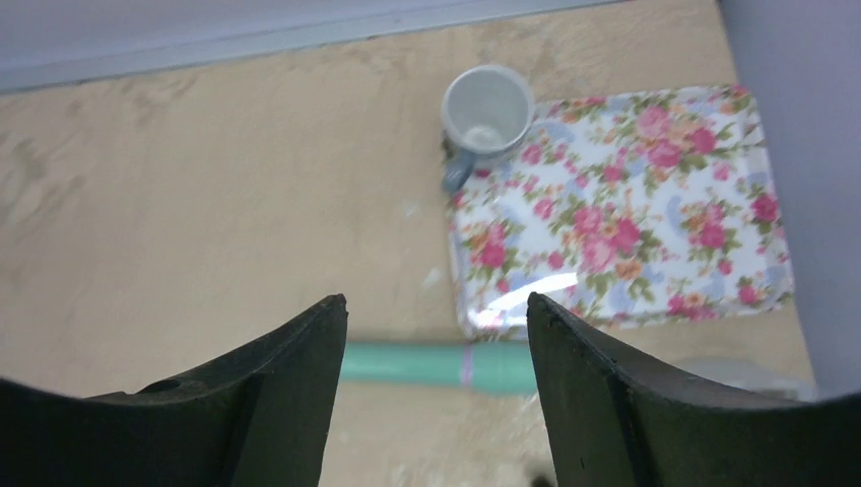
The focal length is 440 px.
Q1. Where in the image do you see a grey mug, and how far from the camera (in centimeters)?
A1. column 486, row 111, 33.7 centimetres

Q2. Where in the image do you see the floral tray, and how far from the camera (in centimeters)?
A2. column 628, row 214, 40.7 centimetres

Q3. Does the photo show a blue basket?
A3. No.

